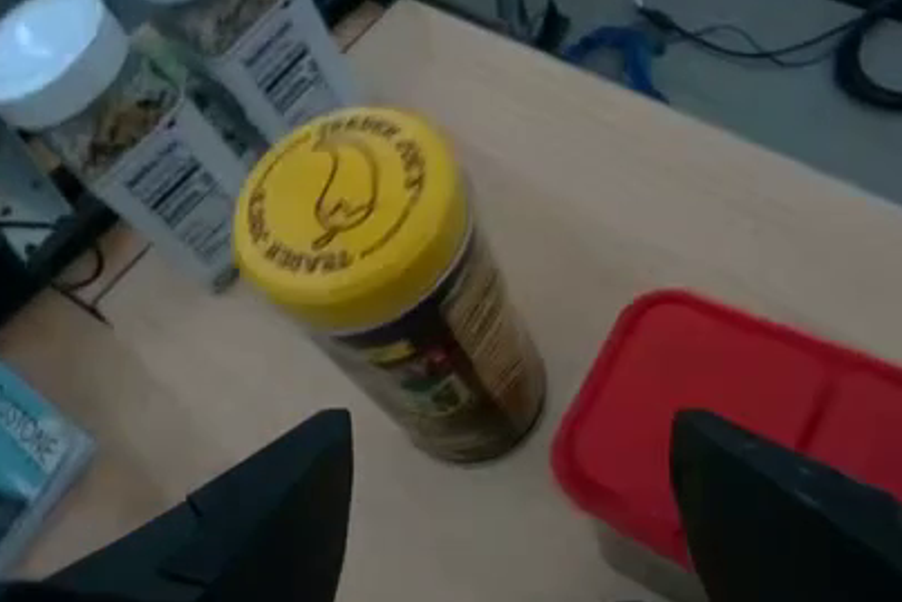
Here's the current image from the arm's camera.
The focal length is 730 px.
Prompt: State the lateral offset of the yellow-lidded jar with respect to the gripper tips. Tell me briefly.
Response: Something like 1.0 inches to the left.

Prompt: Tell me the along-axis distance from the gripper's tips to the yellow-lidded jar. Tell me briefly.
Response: It's 1.4 inches.

